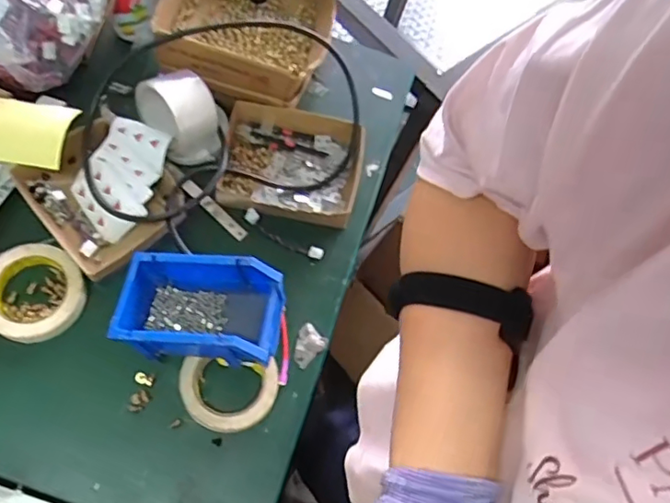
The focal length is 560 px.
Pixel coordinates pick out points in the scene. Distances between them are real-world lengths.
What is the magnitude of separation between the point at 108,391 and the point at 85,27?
44.8 cm

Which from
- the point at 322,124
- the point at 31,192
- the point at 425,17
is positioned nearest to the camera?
the point at 31,192

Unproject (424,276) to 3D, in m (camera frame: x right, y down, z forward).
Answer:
(0.056, 0.016, 0.360)

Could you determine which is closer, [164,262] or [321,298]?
[164,262]

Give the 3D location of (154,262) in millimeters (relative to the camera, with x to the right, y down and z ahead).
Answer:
(-198, 12, 605)

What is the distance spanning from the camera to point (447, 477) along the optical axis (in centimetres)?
31.5

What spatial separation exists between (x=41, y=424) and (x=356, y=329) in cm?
78.1

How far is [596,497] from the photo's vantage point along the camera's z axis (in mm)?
245

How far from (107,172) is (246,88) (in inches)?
8.17

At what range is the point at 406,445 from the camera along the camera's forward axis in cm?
32.7

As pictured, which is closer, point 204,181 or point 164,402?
point 164,402

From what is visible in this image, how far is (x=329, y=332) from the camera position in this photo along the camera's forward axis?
681 mm

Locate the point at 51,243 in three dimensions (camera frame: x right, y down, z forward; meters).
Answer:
(-0.327, -0.009, 0.634)

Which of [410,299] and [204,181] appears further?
[204,181]

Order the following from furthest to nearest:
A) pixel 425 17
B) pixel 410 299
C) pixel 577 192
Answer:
1. pixel 425 17
2. pixel 410 299
3. pixel 577 192

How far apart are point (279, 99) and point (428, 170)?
1.356ft

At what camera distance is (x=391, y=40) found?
3.161 feet

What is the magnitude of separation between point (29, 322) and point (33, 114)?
0.24m

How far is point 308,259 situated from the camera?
70.8 cm

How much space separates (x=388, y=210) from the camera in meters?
1.46

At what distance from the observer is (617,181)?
0.755ft

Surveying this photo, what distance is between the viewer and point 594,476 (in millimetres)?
246

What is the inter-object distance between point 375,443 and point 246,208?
0.34 metres
